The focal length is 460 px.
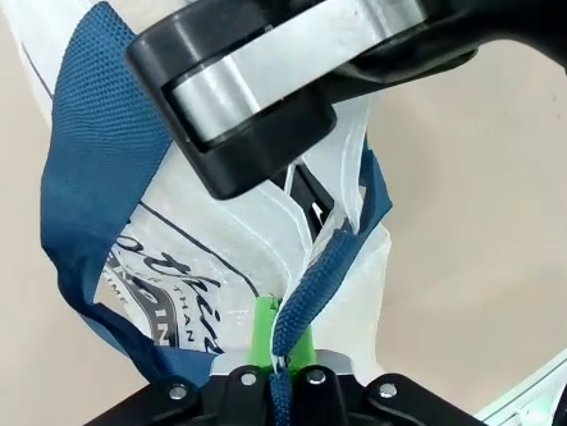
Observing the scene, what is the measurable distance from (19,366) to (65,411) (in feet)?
0.196

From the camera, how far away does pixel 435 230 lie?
43.4cm

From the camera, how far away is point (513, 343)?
456 millimetres

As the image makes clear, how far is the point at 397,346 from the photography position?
429mm

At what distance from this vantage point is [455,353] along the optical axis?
1.449 feet

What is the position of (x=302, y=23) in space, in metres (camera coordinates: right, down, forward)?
(0.003, -0.027, 0.062)

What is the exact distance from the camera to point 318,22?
62mm

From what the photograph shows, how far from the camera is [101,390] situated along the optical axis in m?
0.381

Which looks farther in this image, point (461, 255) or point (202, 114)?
point (461, 255)

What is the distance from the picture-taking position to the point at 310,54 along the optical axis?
64mm

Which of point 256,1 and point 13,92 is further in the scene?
point 13,92

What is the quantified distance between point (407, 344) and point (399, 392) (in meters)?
0.355

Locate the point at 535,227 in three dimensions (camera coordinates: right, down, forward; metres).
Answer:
(0.278, 0.017, 0.458)

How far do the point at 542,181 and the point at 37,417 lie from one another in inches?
22.77

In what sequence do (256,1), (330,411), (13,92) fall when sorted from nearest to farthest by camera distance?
(256,1), (330,411), (13,92)

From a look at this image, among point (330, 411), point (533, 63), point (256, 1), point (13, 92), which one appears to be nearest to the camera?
point (256, 1)

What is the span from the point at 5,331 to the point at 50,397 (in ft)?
0.240

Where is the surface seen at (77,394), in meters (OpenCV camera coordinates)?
(-0.191, 0.168, 0.377)

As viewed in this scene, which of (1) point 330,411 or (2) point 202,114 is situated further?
(1) point 330,411

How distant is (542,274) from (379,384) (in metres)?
0.447

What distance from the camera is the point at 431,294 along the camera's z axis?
43.5 cm

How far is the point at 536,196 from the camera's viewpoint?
457 mm

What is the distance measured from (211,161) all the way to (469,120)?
1.403 feet
